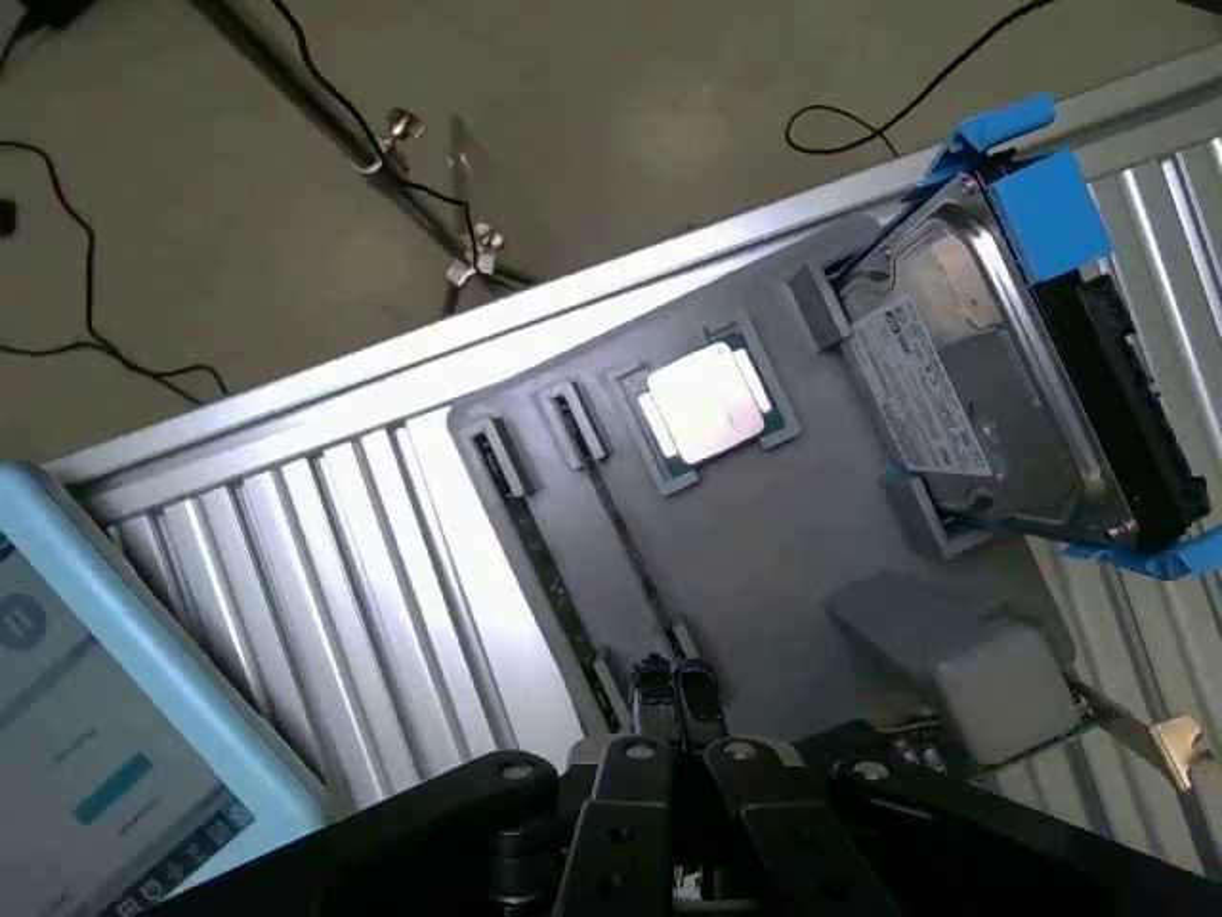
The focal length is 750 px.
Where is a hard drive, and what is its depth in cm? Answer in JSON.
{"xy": [1007, 386], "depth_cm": 19.1}
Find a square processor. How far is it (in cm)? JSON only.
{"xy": [701, 409], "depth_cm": 30.9}
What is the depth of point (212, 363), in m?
1.191
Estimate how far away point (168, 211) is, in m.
1.197
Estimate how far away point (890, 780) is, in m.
0.099
